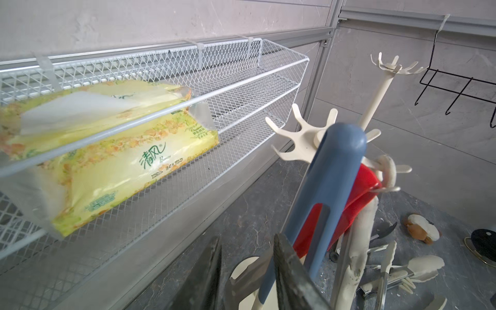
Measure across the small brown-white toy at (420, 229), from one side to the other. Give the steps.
Actual size ≈ 6.7 cm
Opposite edges: (415, 238), (428, 220)
Apparent size = √((428 - 415)² + (238 - 220)²) = 22 px
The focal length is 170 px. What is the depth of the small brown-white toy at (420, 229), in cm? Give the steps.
Depth = focal length · actual size / apparent size = 170 · 6.7 / 22 = 51.8 cm
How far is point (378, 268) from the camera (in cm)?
44.2
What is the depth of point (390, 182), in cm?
11.2
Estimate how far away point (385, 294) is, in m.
0.39
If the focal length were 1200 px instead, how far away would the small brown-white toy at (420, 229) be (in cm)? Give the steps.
Depth = focal length · actual size / apparent size = 1200 · 6.7 / 22 = 365.5 cm
